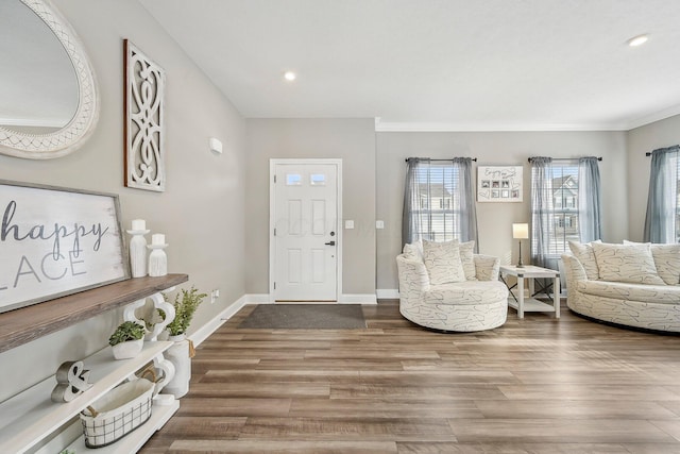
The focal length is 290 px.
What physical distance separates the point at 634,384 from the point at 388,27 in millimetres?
3119

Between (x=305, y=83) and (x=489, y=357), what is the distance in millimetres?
3126

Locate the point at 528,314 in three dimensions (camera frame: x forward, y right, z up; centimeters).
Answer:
(361, 237, -109)

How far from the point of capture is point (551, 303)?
4016 millimetres

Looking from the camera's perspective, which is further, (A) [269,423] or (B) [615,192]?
(B) [615,192]

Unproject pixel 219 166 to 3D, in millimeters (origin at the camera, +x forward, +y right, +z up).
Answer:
(3145, -1319, 662)

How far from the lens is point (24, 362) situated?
46.7 inches

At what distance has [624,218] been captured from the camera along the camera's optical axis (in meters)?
4.32

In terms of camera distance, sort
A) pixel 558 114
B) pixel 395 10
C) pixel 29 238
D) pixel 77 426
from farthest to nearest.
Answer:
pixel 558 114
pixel 395 10
pixel 77 426
pixel 29 238

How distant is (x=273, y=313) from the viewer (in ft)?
11.8

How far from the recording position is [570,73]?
2812 millimetres

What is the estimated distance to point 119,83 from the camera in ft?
5.71

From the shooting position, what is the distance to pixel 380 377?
6.95ft

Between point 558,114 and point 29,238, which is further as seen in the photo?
point 558,114

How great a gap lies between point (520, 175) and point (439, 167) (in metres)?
1.21

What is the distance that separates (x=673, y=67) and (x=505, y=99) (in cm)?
137

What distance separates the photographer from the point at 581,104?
3543mm

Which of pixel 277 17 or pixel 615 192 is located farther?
pixel 615 192

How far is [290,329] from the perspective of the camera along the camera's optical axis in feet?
10.1

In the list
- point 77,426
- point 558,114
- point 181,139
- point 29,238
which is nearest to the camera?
point 29,238

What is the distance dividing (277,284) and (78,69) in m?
3.09

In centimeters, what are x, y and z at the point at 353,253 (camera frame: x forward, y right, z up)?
(403, 19, -37)

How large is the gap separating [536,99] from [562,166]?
1.44m
